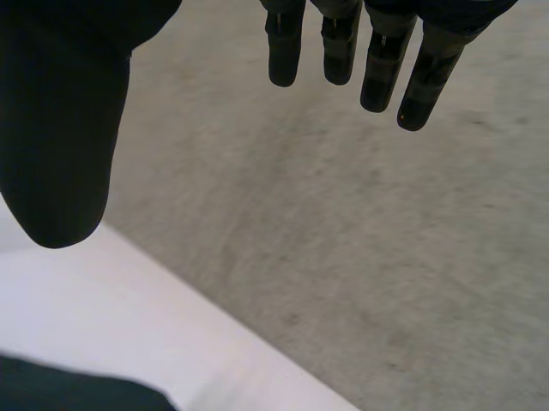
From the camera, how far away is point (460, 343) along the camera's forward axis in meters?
0.588

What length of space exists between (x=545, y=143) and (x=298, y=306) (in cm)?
51.7

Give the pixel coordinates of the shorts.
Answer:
(78, 390)

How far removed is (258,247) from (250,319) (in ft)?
0.497

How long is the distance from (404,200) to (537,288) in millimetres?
253

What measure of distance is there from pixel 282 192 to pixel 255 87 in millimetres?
226

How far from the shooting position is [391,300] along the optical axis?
24.50 inches

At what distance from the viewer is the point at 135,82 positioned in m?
0.789

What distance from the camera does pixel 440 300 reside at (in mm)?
598

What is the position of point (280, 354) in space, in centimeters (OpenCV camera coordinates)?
(1.7, 30.2, 66.7)

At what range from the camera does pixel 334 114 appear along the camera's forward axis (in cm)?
65.6

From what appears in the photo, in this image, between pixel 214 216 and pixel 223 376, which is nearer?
pixel 223 376

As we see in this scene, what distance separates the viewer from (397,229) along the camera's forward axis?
620 mm

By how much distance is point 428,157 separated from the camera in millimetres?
607

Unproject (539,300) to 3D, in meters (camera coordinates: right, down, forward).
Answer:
(0.444, 0.163, 0.553)

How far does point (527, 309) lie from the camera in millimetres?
558
